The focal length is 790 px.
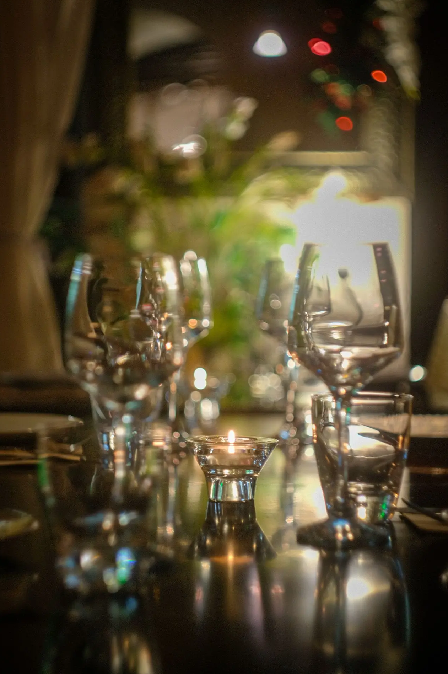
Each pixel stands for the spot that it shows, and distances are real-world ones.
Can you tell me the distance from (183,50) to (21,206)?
1.34 m

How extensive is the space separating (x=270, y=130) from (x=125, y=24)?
0.96 metres

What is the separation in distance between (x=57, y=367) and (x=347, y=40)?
1873 mm

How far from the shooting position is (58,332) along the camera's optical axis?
3708 millimetres

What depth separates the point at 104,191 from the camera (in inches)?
153

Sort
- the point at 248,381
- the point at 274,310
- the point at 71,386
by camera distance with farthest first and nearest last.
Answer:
the point at 248,381 > the point at 71,386 > the point at 274,310

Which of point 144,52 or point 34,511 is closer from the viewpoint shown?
point 34,511

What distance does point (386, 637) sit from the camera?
41cm

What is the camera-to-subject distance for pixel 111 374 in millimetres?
565

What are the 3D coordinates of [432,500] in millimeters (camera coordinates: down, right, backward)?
(158, 202, -763)

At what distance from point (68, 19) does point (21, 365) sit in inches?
63.7

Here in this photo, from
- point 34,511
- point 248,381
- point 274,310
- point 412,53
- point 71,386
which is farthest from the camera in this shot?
point 412,53

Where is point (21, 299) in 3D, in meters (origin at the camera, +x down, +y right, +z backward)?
(-0.15, -0.83, -3.25)

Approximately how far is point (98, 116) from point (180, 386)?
10.7 feet

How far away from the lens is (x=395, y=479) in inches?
28.1

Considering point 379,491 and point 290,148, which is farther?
point 290,148

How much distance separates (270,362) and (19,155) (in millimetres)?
1479

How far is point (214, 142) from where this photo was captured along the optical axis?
377 cm

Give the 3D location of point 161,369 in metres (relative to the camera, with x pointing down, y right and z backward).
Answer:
(0.02, -0.05, -0.58)

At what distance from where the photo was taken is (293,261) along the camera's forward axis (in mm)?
4040

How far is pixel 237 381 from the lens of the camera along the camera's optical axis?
3099 mm

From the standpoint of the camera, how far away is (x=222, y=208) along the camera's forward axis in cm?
382

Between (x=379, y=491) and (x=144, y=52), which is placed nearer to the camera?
(x=379, y=491)
